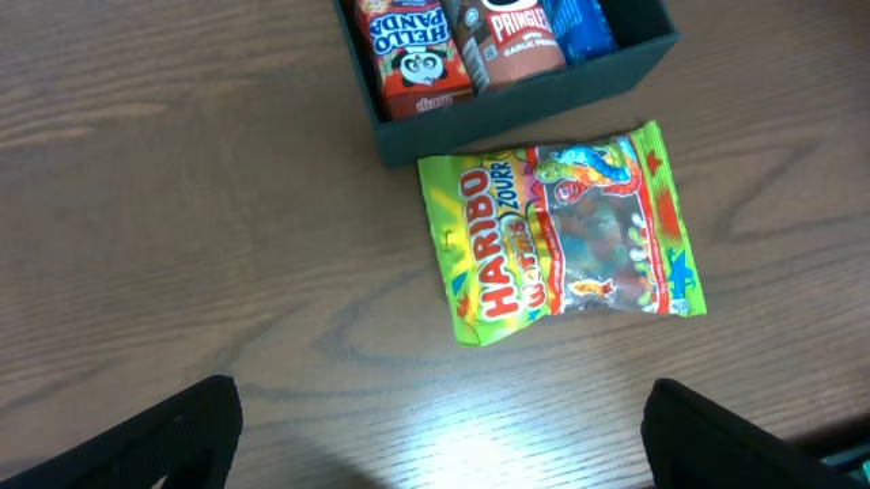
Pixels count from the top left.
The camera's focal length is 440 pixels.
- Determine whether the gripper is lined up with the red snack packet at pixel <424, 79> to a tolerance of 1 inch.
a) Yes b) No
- b
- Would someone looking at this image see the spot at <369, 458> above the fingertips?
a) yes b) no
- b
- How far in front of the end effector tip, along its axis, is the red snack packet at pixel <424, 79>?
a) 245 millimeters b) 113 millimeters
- a
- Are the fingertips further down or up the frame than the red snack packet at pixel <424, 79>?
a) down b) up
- a
